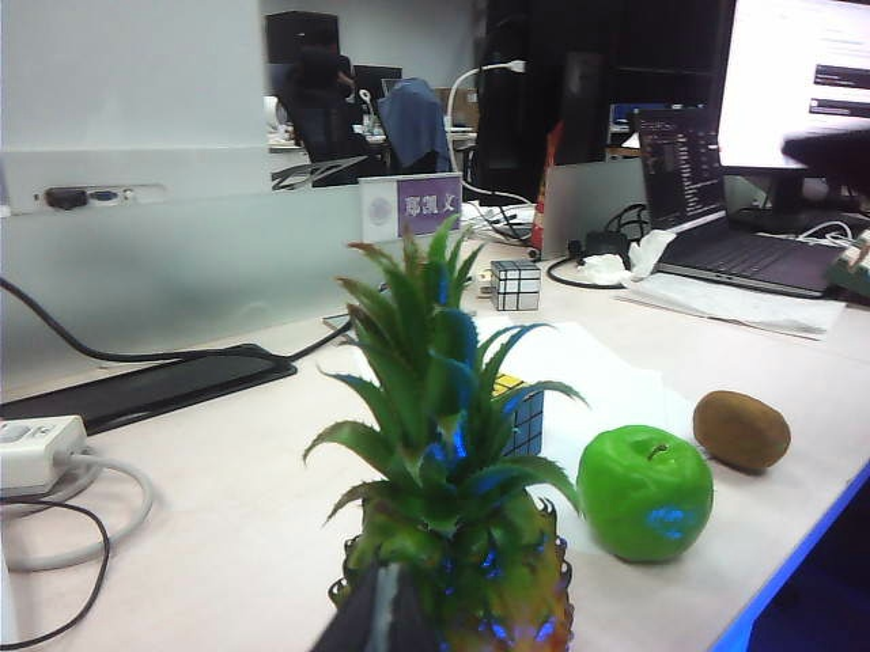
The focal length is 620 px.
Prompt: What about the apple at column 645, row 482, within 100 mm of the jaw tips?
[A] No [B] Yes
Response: A

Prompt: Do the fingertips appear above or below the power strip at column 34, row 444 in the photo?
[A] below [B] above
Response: A

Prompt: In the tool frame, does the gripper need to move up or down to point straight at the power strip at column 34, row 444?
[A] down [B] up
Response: A

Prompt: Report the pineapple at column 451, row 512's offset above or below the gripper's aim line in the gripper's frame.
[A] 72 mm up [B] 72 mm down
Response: B

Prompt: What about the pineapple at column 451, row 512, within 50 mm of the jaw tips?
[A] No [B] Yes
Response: A

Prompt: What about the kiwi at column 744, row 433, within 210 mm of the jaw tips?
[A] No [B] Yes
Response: A

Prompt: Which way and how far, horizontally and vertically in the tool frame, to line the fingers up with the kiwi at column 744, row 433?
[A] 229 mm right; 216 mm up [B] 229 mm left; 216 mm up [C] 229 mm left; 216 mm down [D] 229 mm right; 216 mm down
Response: D

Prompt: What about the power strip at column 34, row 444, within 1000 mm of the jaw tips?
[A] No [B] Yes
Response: B

